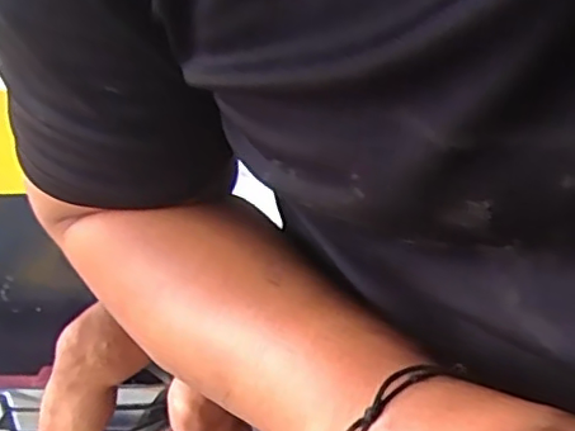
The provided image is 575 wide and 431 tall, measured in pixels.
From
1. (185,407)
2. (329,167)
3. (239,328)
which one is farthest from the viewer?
(185,407)

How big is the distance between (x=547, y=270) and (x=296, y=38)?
0.375 ft

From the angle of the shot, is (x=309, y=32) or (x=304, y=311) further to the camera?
(x=304, y=311)

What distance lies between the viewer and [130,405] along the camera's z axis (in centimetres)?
155.1

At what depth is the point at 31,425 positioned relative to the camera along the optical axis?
1.584m

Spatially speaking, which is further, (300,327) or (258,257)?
(258,257)

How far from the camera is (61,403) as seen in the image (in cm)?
127.1

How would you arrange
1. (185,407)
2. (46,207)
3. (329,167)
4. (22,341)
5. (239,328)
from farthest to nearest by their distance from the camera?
1. (22,341)
2. (185,407)
3. (46,207)
4. (239,328)
5. (329,167)

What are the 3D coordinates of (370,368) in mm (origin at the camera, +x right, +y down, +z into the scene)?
(29, 54, 257)

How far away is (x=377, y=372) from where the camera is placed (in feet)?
0.841

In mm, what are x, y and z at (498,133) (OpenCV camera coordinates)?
(58, -22, 202)

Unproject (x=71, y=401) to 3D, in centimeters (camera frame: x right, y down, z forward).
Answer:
(-38.4, 33.1, 127.1)

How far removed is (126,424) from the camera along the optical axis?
155.1 centimetres

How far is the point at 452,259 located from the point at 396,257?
21 millimetres

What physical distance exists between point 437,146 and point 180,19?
88 mm

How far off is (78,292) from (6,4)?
5.818 ft

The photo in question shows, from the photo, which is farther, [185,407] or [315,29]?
[185,407]

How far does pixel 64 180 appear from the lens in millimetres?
343

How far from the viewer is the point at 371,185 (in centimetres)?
22.9

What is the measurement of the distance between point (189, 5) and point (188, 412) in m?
0.946

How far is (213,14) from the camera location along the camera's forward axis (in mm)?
217

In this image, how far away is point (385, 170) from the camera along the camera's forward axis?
0.725 ft

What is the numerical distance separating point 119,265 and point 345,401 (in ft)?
0.438
